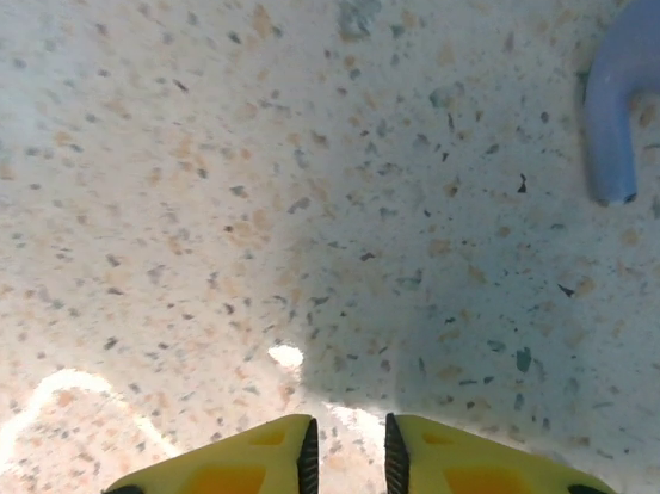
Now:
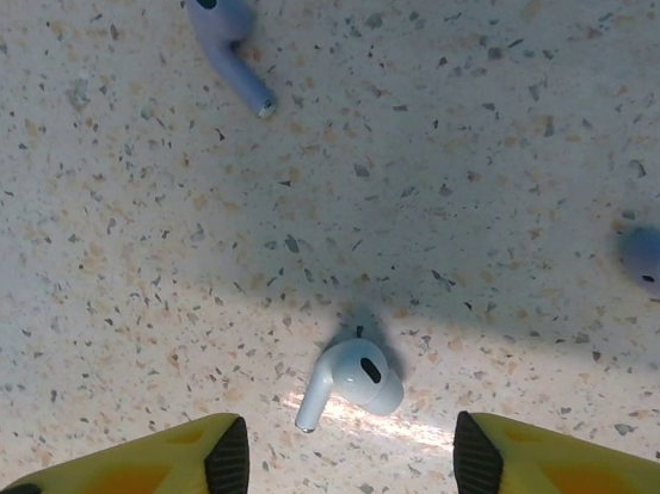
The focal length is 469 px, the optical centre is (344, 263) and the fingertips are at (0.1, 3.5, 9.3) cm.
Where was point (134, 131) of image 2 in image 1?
[405, 110]
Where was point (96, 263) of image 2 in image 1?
[252, 236]
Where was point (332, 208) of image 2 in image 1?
[603, 351]
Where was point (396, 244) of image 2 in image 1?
[651, 430]
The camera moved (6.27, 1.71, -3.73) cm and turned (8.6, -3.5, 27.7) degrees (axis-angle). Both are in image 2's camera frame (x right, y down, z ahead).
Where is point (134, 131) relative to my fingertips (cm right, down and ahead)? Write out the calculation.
Same point in image 1: (405, 110)
Lens distortion: small
Corrected for the turn = (405, 110) rotated by (-8.6, 3.5, -27.7) degrees = (371, 165)
Parallax in x = 371 − 134 = 237 px
Pixels from centre = 371 − 344 = 27 px
Depth = (focal length × move right − pixels from centre × move ahead) ÷ parallax = (469 × 6.27 − 27 × (-3.73)) ÷ 237 = (2940.63 − (-100.71)) ÷ 237 = 3041.34 ÷ 237 = 12.8 cm
Right of the camera = (x − centre x) × depth ÷ focal length = (134 − 344) × 12.8 ÷ 469 = -5.7 cm
Down from the camera = (y − centre y) × depth ÷ focal length = (131 − 263) × 12.8 ÷ 469 = -3.6 cm
Offset = (right, down, depth) − fingertips = (-5.7, -3.6, 12.8) − (0.1, 3.5, 9.3) = (-5.8, -7.1, 3.5) cm
Is that point where the fingertips would close? no
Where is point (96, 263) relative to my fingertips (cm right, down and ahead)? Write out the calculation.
Same point in image 1: (252, 236)
Lens distortion: small
Corrected for the turn = (252, 236) rotated by (-8.6, 3.5, -27.7) degrees = (294, 343)
Parallax in x = 294 − 96 = 198 px
Pixels from centre = 294 − 344 = -50 px
Depth = (focal length × move right − pixels from centre × move ahead) ÷ parallax = (469 × 6.27 − (-50) × (-3.73)) ÷ 198 = (2940.63 − 186.5) ÷ 198 = 2754.13 ÷ 198 = 13.9 cm
Right of the camera = (x − centre x) × depth ÷ focal length = (96 − 344) × 13.9 ÷ 469 = -7.4 cm
Down from the camera = (y − centre y) × depth ÷ focal length = (263 − 263) × 13.9 ÷ 469 = 0.0 cm
Offset = (right, down, depth) − fingertips = (-7.4, 0.0, 13.9) − (0.1, 3.5, 9.3) = (-7.5, -3.5, 4.6) cm
Is that point where the fingertips would close? no
